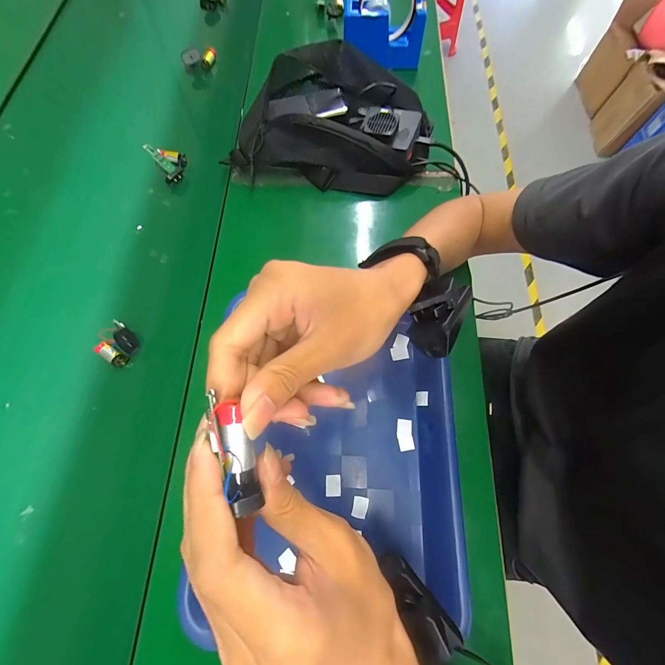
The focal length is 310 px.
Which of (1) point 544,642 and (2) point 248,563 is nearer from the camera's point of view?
(2) point 248,563

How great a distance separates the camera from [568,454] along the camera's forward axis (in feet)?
1.04

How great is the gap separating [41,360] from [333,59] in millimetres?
539

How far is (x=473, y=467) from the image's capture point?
0.35 meters

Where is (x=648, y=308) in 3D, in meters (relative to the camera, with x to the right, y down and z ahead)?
(0.220, -0.017, 0.218)

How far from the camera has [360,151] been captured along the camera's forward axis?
428 millimetres

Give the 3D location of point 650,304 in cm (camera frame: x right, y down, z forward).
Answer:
(22.0, -1.9, 21.7)

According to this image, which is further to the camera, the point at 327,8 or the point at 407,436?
the point at 327,8

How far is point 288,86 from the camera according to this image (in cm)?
49.8

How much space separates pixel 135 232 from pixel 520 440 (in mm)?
590

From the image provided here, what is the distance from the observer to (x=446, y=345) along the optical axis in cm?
22.8

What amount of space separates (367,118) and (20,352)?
538 millimetres

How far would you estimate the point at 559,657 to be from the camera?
1.873 feet

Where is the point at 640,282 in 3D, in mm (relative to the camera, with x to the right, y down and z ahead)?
(217, -35, 221)

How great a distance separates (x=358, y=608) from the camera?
141 mm

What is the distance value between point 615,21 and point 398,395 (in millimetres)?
2116

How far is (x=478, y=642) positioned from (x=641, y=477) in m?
0.19

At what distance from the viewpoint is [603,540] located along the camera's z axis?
27.2 centimetres

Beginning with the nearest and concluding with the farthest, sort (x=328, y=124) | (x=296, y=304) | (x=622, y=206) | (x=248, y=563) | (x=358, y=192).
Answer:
(x=248, y=563) < (x=296, y=304) < (x=622, y=206) < (x=328, y=124) < (x=358, y=192)

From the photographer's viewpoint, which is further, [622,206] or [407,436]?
[407,436]

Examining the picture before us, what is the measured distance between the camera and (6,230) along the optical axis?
1.442 ft

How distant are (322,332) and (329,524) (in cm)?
9.4

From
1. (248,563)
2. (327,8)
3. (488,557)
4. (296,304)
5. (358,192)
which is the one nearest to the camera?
(248,563)
